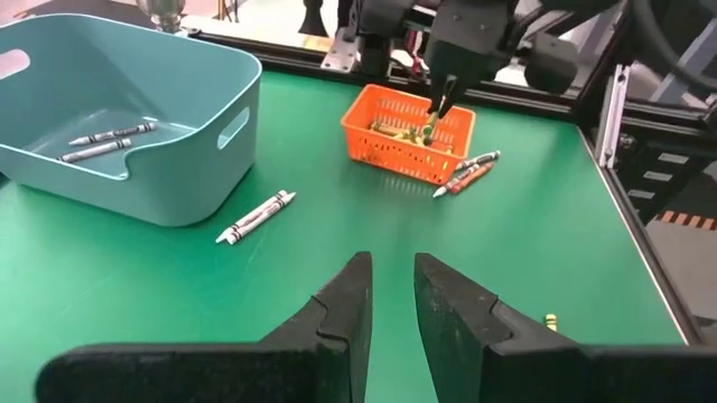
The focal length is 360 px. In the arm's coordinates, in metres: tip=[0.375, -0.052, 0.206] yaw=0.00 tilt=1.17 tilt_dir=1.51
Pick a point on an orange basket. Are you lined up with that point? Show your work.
Orange basket: at (387, 105)
Spot straight below the gripper: below the picture
Error right in the picture ≈ 0.046 m
Error up in the picture ≈ 0.400 m
Picture right, in the arm's axes = (cos(yaw), sin(yaw)) = (cos(0.00), sin(0.00)) = (1.000, 0.000)
Picture up, in the arm's axes = (-sin(yaw), cos(yaw)) = (0.000, 1.000)
Move = error right × picture right + error up × picture up = 0.046 × (1.000, 0.000) + 0.400 × (0.000, 1.000) = (0.046, 0.400) m
Goal = tip + move = (0.375, -0.052) + (0.046, 0.400) = (0.421, 0.348) m
Distance to move = √(0.046² + 0.400²) = 0.403 m
Lined up (within 0.02 m)? 0.403 ≥ 0.02, so no
